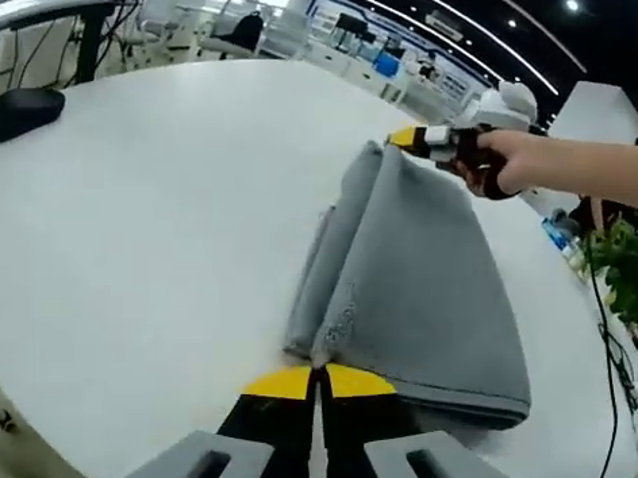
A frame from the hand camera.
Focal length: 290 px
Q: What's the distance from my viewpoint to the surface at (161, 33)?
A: About 79.1 in
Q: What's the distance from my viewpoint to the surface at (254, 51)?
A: About 83.0 in
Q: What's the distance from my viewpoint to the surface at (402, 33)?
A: About 197.0 in
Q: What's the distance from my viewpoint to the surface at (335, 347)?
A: About 4.8 in
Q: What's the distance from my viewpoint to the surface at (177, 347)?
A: About 4.6 in
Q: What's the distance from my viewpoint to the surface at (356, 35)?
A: About 187.2 in
